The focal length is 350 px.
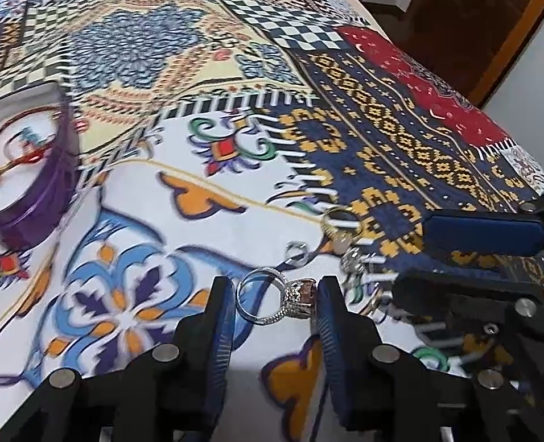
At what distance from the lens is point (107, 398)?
0.216 feet

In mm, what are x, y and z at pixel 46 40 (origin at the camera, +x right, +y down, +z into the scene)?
(-241, -187, 278)

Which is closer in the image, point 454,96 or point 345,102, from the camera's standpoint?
point 345,102

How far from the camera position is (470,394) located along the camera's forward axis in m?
0.065

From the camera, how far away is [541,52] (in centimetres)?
78.4

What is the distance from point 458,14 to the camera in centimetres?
144.0

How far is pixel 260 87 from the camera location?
21.0 centimetres

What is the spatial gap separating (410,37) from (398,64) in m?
1.936

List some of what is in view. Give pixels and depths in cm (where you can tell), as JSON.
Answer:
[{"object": "stone", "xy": [306, 294], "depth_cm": 13.2}, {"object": "gold ring", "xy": [336, 225]}, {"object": "purple round tin", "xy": [17, 169], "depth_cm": 15.3}]

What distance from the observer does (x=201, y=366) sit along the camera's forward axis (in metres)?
0.078

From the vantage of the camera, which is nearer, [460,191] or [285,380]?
[285,380]

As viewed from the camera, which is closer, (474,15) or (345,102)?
(345,102)

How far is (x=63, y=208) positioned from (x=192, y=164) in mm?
80

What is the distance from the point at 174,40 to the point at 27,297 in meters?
0.213

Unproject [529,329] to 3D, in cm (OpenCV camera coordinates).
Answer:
(7.2, 3.2, 7.6)

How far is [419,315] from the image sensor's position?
4.65 inches

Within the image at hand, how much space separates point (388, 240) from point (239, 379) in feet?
0.296

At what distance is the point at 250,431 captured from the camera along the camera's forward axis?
96mm
